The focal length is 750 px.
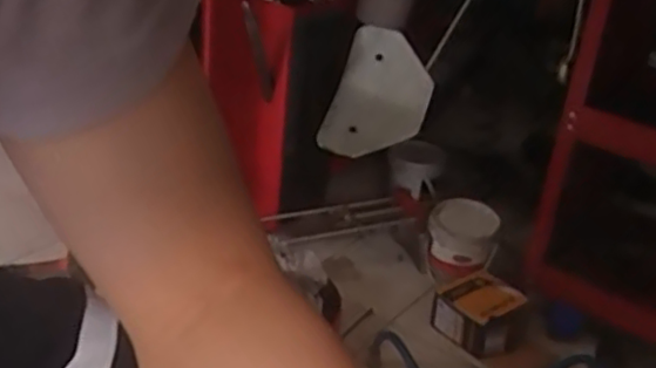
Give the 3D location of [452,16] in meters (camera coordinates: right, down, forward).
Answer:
(0.231, -0.311, 1.400)

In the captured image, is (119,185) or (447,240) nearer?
(119,185)

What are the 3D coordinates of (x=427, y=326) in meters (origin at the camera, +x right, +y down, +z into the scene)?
(0.168, 0.241, 1.268)

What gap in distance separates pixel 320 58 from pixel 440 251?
1.324 feet

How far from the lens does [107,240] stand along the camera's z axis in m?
0.307

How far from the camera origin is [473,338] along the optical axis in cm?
118.1

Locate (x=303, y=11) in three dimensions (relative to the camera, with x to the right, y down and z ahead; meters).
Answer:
(-0.039, -0.274, 1.190)

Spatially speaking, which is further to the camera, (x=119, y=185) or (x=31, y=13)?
(x=119, y=185)

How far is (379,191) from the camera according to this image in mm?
1564

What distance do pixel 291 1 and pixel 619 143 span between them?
547 mm

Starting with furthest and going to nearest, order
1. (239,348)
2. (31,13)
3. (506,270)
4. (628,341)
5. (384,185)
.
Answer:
(384,185), (506,270), (628,341), (239,348), (31,13)

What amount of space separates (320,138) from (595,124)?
435 millimetres

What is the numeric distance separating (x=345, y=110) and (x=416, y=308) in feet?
1.182

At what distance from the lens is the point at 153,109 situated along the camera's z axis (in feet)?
0.990

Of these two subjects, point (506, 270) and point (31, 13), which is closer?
point (31, 13)

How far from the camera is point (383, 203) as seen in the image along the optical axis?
4.605 feet

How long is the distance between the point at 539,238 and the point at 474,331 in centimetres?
24.4

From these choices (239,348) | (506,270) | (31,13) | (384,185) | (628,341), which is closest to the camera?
(31,13)

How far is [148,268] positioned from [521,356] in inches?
37.25

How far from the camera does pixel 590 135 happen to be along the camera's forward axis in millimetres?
1092

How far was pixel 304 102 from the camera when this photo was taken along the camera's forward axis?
4.264ft

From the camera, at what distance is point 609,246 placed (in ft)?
4.546

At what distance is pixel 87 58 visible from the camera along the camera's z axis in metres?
0.256
